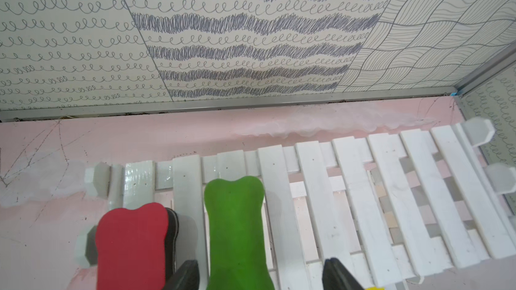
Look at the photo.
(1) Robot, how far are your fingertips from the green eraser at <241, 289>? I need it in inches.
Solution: 0.8 inches
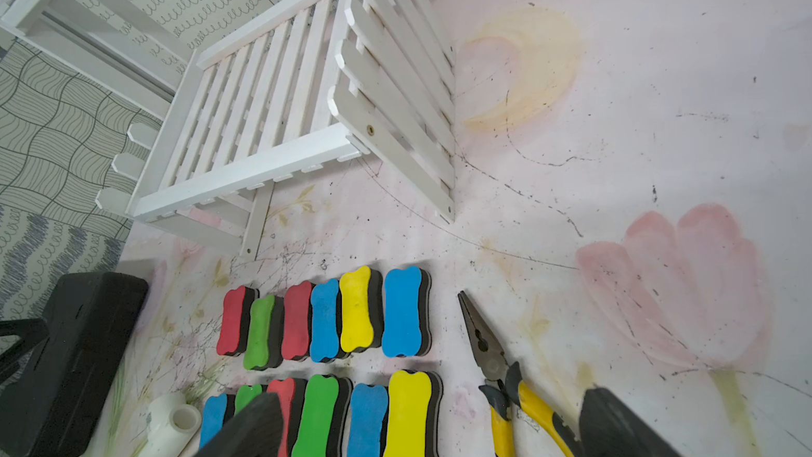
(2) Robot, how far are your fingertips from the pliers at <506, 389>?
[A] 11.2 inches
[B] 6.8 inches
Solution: B
